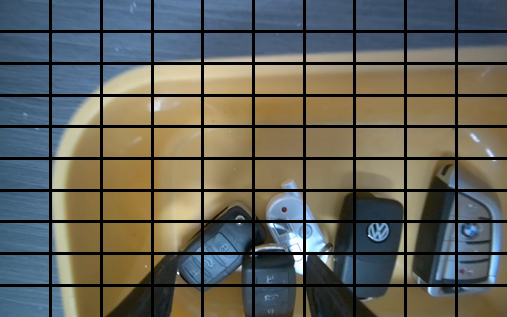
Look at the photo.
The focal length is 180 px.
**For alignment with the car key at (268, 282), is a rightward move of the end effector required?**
Yes.

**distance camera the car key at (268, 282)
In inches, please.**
4.0

